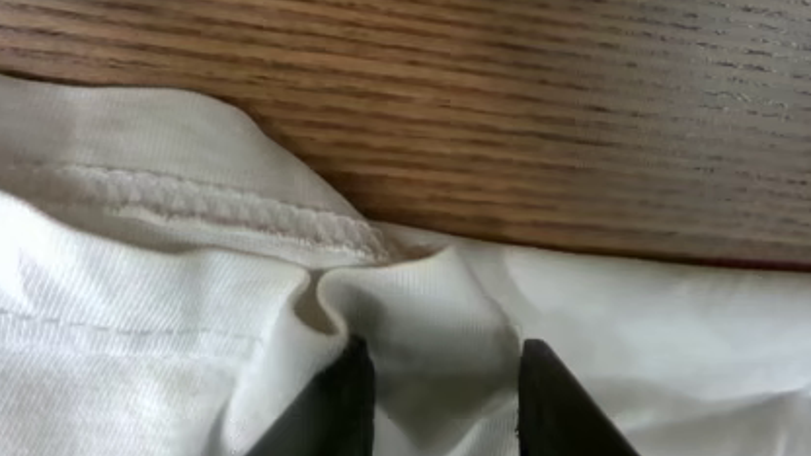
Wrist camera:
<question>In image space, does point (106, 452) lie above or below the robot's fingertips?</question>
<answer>Below</answer>
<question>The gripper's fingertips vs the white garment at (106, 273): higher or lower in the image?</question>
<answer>Lower</answer>
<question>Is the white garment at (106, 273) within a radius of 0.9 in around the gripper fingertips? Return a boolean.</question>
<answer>False</answer>
